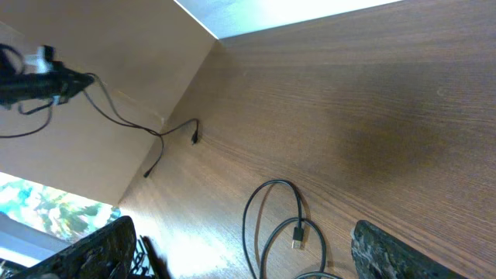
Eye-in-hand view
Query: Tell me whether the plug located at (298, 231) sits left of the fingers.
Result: no
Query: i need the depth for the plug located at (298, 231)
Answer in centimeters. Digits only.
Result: 39.5
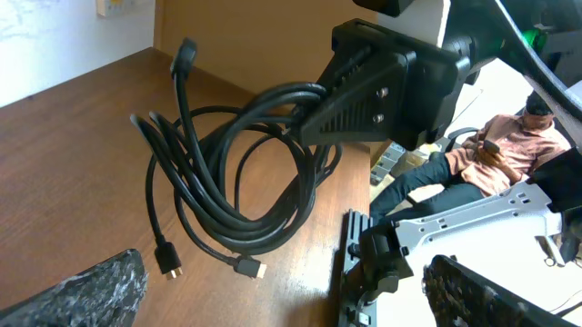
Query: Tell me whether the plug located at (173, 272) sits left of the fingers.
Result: yes
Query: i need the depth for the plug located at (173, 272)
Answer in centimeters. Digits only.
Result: 22.8
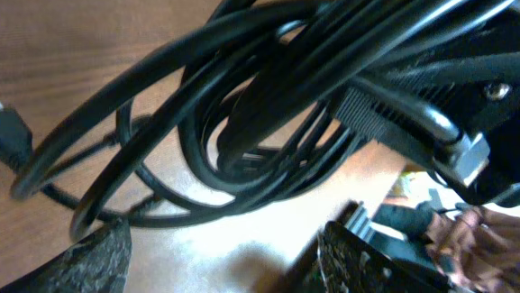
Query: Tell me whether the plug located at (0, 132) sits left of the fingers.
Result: yes
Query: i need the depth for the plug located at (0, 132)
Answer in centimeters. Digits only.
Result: 13.5
